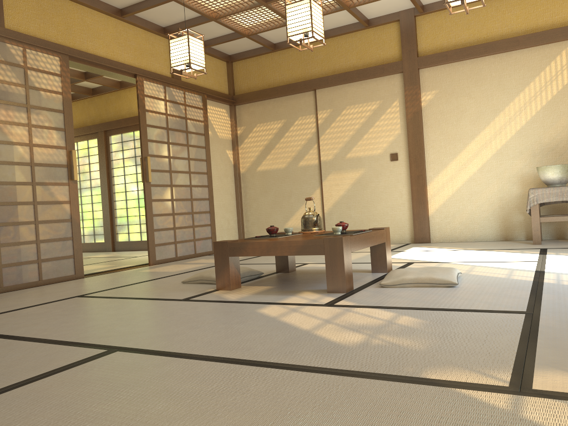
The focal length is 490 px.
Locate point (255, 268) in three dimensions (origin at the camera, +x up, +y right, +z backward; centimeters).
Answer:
(-53, -27, -477)

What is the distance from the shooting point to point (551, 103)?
560cm

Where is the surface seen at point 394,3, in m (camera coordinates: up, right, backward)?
(2.58, 1.36, -6.07)

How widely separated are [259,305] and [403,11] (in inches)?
194

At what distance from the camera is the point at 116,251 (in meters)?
9.03

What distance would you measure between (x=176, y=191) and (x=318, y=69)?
8.72 ft

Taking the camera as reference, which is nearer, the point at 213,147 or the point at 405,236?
the point at 405,236

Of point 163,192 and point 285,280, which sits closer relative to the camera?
point 285,280

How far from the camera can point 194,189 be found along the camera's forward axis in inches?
261

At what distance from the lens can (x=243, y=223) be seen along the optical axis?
7.66m

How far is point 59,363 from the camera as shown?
6.35ft

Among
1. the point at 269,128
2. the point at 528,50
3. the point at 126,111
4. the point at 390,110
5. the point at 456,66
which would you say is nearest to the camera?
the point at 528,50

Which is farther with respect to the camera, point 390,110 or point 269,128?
point 269,128

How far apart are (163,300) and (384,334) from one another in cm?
173

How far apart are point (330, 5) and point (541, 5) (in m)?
2.40

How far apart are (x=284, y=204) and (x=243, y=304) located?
4.48 metres

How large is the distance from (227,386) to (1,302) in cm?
289

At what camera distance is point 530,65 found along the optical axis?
5690mm

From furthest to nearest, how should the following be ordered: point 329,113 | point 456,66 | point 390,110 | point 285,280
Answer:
point 329,113 → point 390,110 → point 456,66 → point 285,280

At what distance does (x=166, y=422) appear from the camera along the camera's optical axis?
131cm

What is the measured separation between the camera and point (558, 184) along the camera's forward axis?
16.9 ft

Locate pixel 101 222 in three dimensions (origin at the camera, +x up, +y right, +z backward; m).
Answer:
(-0.17, -3.42, -9.23)

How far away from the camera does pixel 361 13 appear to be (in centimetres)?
627
